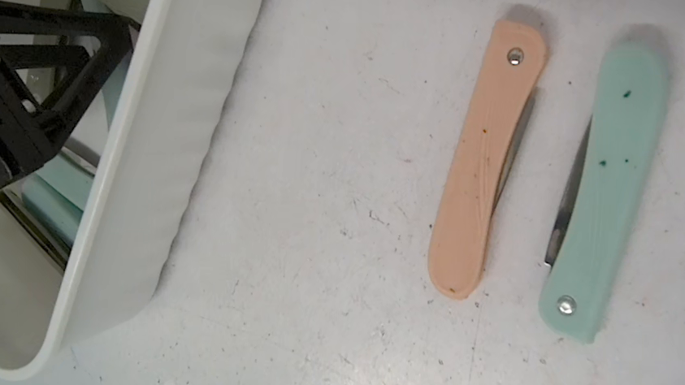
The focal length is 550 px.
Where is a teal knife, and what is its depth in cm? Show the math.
Location: (604, 186)
Opposite edges: (569, 179), (639, 200)
Size in the image = sqrt((639 - 569)^2 + (200 - 179)^2) = 73 px
Actual size: about 2.4 cm
Depth = focal length * actual size / size in the image = 550 * 2.4 / 73 = 18.1 cm
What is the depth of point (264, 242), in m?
0.263
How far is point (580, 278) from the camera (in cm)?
19.1
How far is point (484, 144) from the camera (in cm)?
20.1
